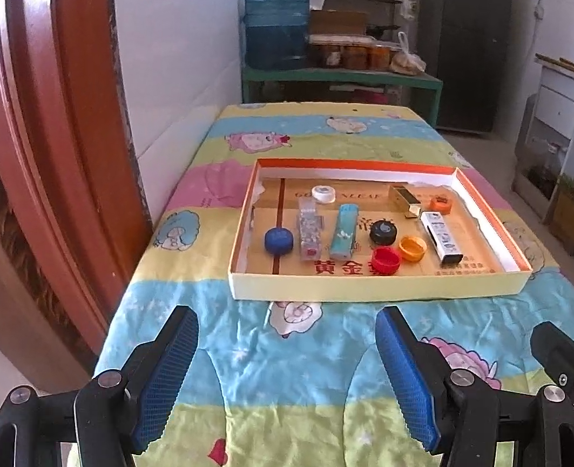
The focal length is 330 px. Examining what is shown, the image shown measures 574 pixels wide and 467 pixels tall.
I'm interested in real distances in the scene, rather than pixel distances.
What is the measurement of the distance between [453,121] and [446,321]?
90.76 inches

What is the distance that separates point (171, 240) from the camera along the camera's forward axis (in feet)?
1.18

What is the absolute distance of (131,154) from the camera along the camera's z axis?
34.2 centimetres

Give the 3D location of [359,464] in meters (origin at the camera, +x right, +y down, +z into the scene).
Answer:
(0.047, 0.152, 0.178)

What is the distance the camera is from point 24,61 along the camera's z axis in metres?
0.20

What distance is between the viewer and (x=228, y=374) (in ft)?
0.77

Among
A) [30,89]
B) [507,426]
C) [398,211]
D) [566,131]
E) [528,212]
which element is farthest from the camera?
[528,212]

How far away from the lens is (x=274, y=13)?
3.477ft

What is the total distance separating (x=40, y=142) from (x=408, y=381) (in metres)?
0.33

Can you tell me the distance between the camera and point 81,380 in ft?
1.82

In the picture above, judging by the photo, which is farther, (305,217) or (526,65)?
(526,65)

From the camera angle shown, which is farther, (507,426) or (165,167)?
(165,167)

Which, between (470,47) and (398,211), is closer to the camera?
(398,211)

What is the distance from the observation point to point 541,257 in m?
0.33

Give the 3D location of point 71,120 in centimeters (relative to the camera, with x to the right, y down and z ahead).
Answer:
(-19.0, -9.8, 23.8)

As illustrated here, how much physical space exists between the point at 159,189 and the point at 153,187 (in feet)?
0.06

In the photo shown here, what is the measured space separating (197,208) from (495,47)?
243.2 cm

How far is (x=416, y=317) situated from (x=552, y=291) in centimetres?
18.7

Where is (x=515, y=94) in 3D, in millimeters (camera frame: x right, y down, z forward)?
(1682, -1010, 1876)

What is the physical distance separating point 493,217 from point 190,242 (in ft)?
1.17

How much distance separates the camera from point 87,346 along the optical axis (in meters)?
0.50

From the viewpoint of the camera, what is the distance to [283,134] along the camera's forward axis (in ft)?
2.04

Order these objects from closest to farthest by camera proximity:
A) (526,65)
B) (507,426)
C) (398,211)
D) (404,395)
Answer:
(507,426), (404,395), (398,211), (526,65)
